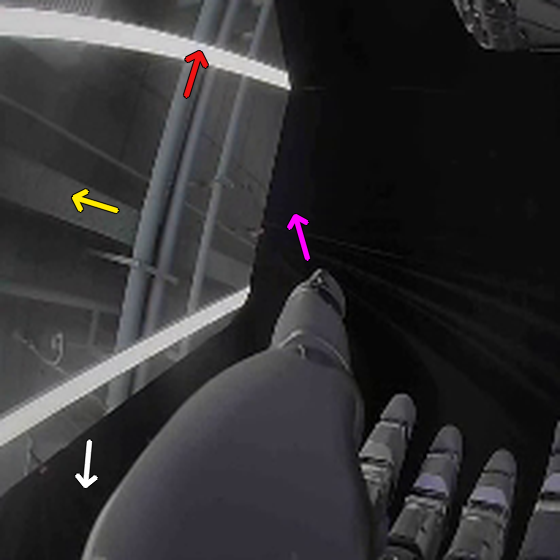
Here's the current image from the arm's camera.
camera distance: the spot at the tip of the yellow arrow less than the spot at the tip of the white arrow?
no
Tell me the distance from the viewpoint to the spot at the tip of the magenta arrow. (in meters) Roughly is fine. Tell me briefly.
Roughly 1.6m from the viewpoint.
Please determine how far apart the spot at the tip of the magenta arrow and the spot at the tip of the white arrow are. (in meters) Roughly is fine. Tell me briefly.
Estimated: 1.2m.
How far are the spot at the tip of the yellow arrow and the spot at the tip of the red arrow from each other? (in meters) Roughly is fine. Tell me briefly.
1.0m
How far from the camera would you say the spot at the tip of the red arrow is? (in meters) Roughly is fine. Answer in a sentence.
That's 2.0m.
